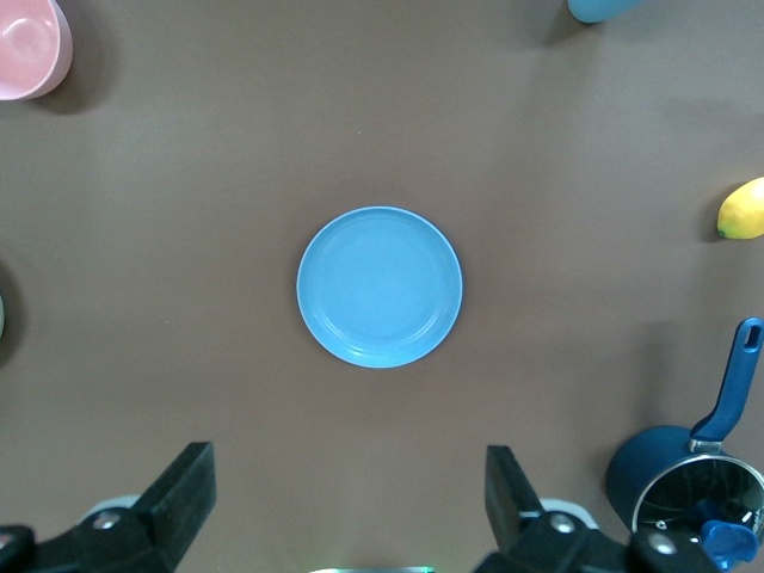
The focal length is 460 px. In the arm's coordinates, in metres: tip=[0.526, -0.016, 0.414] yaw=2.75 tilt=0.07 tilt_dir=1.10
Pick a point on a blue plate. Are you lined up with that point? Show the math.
Blue plate: pixel (380, 273)
Where the gripper would land: (374, 274)
Error right in the picture ≈ 0.006 m
Error up in the picture ≈ 0.000 m
Picture right, in the arm's axes = (cos(yaw), sin(yaw)) = (cos(2.75), sin(2.75)) = (-0.924, 0.382)
Picture up, in the arm's axes = (-sin(yaw), cos(yaw)) = (-0.382, -0.924)
Move = error right × picture right + error up × picture up = 0.006 × (-0.924, 0.382) + 0.000 × (-0.382, -0.924) = (-0.006, 0.002) m
Target = tip + move = (0.526, -0.016) + (-0.006, 0.002) = (0.520, -0.014) m
Length of the move = √((-0.006)² + 0.002²) = 0.006 m
Lined up (within 0.02 m)? 0.006 < 0.02, so yes
